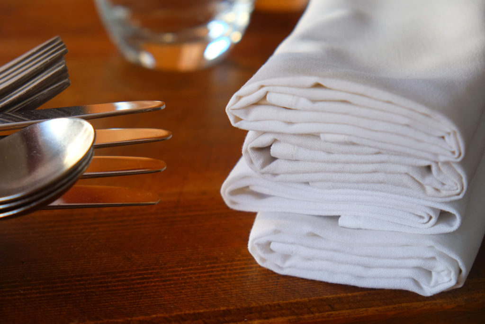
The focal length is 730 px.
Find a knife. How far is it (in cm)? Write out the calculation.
Location: (103, 197)
Edges: (42, 208), (158, 196)
Apparent size = √((158 - 42)² + (208 - 196)²) = 117 px
Physical size ≈ 8.8 cm
Depth = focal length × physical size / apparent size = 730 × 8.8 / 117 = 54.9 cm
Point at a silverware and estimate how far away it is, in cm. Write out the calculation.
Location: (121, 166)
Edges: (85, 171), (165, 164)
Apparent size = √((165 - 85)² + (171 - 164)²) = 80 px
Physical size ≈ 6.0 cm
Depth = focal length × physical size / apparent size = 730 × 6.0 / 80 = 54.8 cm
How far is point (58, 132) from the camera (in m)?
0.485
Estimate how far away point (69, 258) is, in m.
0.542
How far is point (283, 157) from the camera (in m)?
0.502
